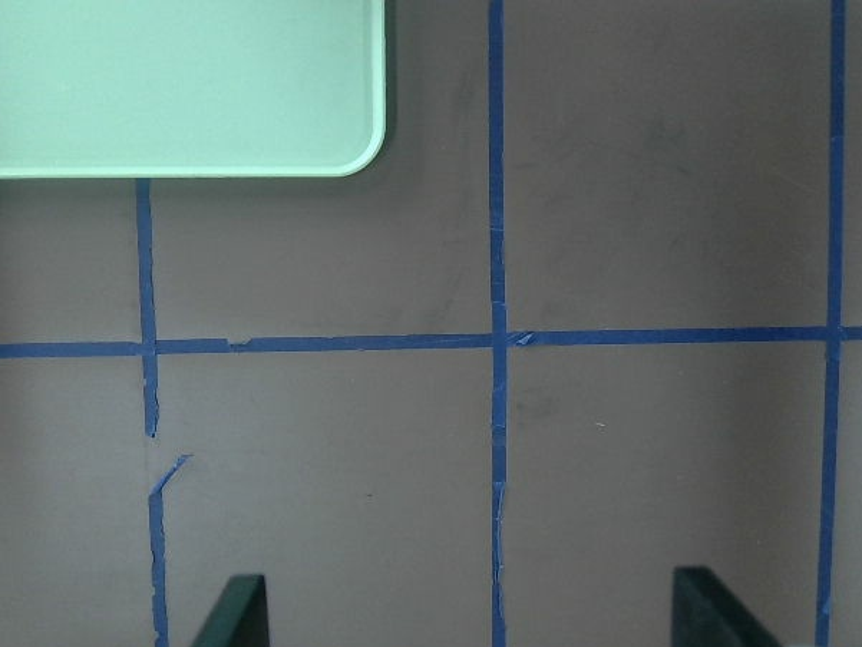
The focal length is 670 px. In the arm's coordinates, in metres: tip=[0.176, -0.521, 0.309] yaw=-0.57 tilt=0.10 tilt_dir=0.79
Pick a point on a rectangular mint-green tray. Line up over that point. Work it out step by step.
Rectangular mint-green tray: pixel (73, 86)
Spot straight below the gripper: (429, 426)
Gap right in the image ≈ -0.232 m
Gap up in the image ≈ 0.235 m
Image right, in the arm's axes = (cos(yaw), sin(yaw)) = (cos(-0.57), sin(-0.57)) = (0.842, -0.540)
Image up, in the arm's axes = (-sin(yaw), cos(yaw)) = (0.540, 0.842)
Move = gap right × image right + gap up × image up = -0.232 × (0.842, -0.540) + 0.235 × (0.540, 0.842) = (-0.068, 0.323) m
Target = tip + move = (0.176, -0.521) + (-0.068, 0.323) = (0.108, -0.198) m
Length of the move = √((-0.068)² + 0.323²) = 0.330 m
Lined up before moving (within 0.02 m)? 0.330 ≥ 0.02, so no
